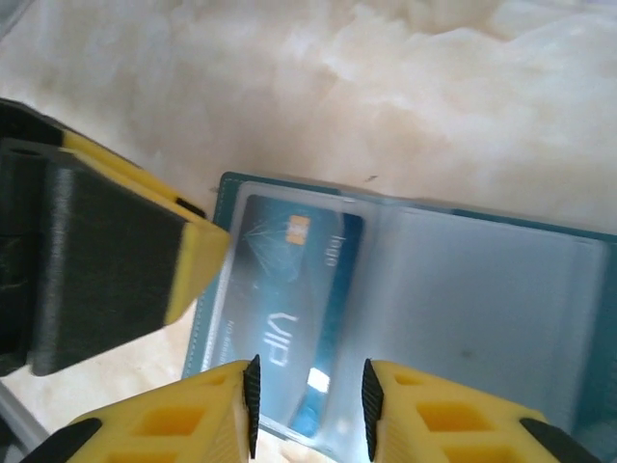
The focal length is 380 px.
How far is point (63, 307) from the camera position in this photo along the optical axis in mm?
98

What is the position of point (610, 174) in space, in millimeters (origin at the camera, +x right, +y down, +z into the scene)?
(94, -19, 117)

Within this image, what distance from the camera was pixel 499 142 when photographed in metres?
0.131

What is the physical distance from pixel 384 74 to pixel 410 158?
0.036 meters

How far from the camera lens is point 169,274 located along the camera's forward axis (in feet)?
0.371

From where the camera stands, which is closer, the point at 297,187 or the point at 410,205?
the point at 410,205

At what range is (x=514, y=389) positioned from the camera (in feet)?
0.386

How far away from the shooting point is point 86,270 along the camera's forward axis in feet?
0.322

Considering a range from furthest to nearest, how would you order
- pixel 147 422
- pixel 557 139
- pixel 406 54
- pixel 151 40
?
pixel 151 40
pixel 406 54
pixel 557 139
pixel 147 422

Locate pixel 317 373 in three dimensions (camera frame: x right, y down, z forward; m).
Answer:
(0.003, 0.054, 0.148)

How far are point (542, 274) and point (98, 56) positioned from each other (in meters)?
0.259

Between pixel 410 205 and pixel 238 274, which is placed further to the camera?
pixel 238 274

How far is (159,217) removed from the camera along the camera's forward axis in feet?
0.344

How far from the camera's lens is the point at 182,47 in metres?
0.199

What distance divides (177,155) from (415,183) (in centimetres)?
12.1

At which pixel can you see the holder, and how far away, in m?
(482, 289), 0.123 m

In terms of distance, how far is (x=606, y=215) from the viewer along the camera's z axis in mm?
116

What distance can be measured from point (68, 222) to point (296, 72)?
0.116m
